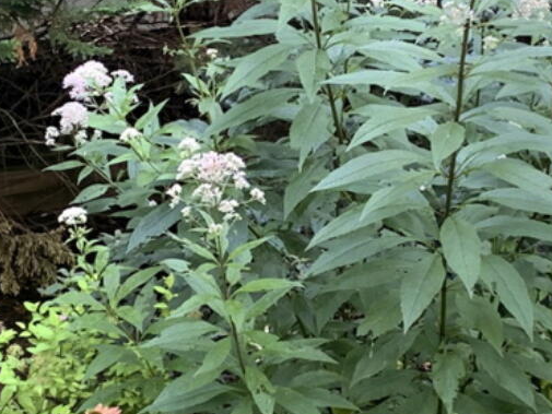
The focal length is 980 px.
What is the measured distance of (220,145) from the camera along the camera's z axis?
206 centimetres

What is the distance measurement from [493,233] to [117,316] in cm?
79

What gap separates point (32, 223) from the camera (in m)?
4.35

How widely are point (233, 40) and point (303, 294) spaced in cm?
188

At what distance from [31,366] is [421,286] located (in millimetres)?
1024

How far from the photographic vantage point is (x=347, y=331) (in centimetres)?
203

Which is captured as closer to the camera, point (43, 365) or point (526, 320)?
point (526, 320)

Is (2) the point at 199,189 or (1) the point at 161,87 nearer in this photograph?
(2) the point at 199,189

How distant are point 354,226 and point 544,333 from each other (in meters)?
0.70

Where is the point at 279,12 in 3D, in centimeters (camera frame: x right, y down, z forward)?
(1, -35, 175)

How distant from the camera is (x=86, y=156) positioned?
2.08m

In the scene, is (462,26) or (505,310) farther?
(505,310)

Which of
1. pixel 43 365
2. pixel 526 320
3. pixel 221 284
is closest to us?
pixel 526 320

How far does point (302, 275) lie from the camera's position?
195cm

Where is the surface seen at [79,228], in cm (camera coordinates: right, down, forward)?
(-40, 4, 207)

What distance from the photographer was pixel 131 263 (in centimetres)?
222

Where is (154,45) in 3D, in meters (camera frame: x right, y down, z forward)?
(-0.51, -0.69, 4.26)

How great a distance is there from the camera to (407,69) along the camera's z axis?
5.67 feet

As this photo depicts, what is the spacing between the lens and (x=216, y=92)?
226 centimetres

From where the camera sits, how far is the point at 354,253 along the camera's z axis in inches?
66.2

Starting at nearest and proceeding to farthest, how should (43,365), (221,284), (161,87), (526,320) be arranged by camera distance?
(526,320)
(221,284)
(43,365)
(161,87)

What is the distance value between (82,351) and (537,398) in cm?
103

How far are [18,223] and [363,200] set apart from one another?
7.22ft
